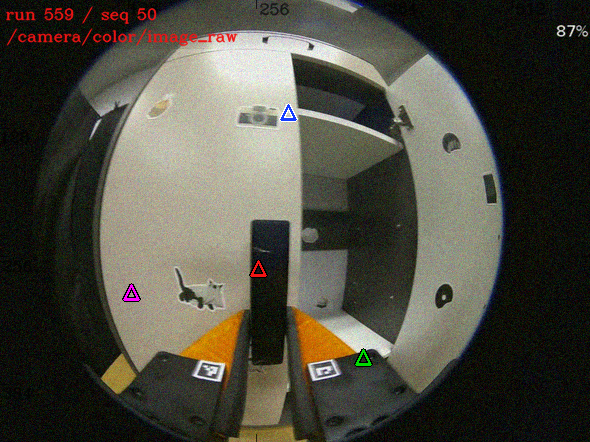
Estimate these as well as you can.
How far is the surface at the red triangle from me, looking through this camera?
The depth is 13.5 cm.

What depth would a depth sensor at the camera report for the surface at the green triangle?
Roughly 7.2 cm from the viewpoint.

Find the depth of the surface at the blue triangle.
18.6 cm or so.

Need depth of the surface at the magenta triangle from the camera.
I'd estimate 14.7 cm.

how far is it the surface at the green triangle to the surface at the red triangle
approx 9.8 cm

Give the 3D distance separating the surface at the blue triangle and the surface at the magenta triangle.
Somewhere around 29.3 cm.

